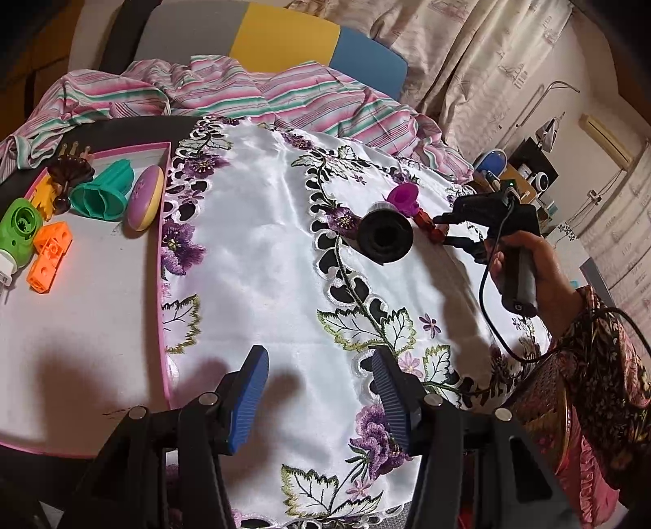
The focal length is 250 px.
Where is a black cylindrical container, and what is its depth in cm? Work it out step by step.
Location: (385, 238)
Edges: (368, 258), (401, 213)
Span in pixels = sqrt((401 - 368)^2 + (258 - 213)^2) = 56 px
Actual span: about 5.9 cm
Distance from the camera = focal length * actual span / span in pixels = 250 * 5.9 / 56 = 26.3 cm
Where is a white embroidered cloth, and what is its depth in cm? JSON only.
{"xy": [265, 252], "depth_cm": 21.5}
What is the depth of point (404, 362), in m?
0.197
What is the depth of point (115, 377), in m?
0.108
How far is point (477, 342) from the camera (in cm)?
25.8
